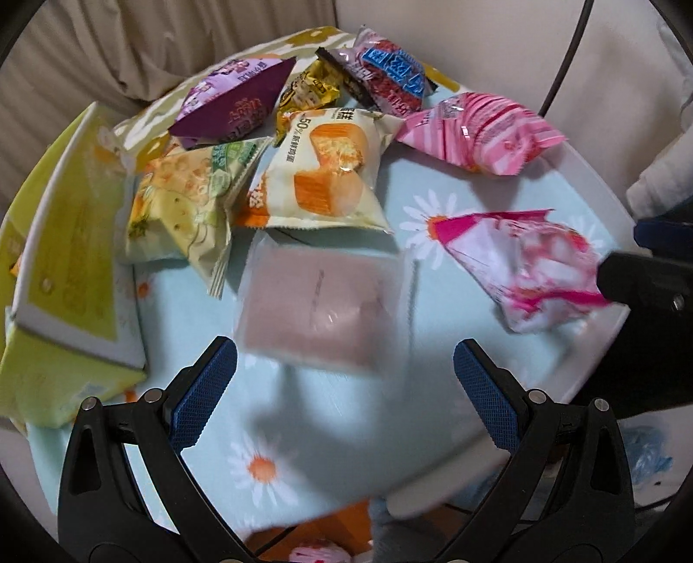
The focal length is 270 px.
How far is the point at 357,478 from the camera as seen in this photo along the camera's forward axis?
0.397 feet

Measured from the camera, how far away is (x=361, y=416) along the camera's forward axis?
0.458ft

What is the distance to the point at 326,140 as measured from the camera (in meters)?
0.158

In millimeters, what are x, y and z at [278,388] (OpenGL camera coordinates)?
(-43, -75, -151)

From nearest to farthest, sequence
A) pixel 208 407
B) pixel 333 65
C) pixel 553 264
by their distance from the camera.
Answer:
pixel 208 407, pixel 553 264, pixel 333 65

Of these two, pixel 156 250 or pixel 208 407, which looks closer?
pixel 208 407

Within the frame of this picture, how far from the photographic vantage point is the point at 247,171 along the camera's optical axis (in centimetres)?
15.9

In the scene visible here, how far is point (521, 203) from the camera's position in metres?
0.191

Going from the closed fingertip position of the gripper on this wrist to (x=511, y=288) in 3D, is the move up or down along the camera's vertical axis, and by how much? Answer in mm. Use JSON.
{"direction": "up", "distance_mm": 23}

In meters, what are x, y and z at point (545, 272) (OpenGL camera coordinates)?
(0.113, -0.003, -0.121)

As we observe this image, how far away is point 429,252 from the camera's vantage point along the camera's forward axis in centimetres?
17.9

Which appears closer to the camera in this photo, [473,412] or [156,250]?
[473,412]

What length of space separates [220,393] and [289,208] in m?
0.115

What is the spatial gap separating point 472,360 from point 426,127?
0.166 metres

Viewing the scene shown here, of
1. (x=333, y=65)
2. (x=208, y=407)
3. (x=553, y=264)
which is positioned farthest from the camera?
(x=333, y=65)

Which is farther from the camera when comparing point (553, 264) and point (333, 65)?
point (333, 65)

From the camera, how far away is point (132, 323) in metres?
0.170

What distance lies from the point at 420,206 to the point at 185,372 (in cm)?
18.5

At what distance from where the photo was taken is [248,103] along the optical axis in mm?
202

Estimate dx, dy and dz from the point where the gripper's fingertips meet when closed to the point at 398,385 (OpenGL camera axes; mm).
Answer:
(31, -35, -15)

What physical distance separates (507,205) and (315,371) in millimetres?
195

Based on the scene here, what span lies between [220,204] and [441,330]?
0.157 m

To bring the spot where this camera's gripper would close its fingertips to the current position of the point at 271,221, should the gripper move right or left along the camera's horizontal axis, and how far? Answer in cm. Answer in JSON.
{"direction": "left", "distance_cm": 4.8}

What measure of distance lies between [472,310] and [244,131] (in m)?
0.254

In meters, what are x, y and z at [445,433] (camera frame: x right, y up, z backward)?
(0.059, -0.098, -0.129)

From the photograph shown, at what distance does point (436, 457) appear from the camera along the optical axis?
122mm

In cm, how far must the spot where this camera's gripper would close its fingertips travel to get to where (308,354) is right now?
3.6
